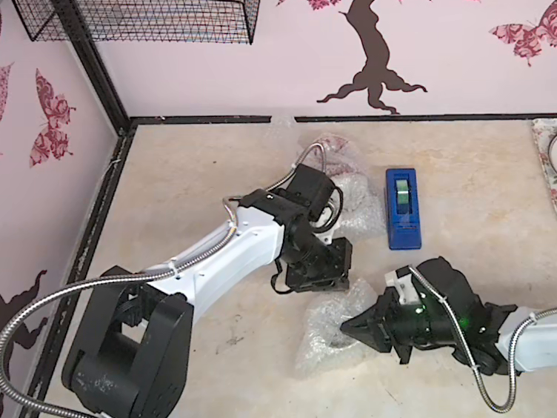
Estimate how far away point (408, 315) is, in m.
0.761
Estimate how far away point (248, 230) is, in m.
0.601
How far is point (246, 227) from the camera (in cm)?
60.3
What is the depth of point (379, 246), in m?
1.012
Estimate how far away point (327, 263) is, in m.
0.782
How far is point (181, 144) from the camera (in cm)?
120.5
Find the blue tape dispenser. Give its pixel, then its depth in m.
(404, 213), 1.001 m
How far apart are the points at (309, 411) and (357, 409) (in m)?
0.074
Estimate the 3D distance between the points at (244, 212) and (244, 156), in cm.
54.3
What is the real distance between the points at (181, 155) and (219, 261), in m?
0.681
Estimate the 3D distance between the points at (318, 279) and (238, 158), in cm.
46.5
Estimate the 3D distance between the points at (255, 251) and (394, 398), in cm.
40.4
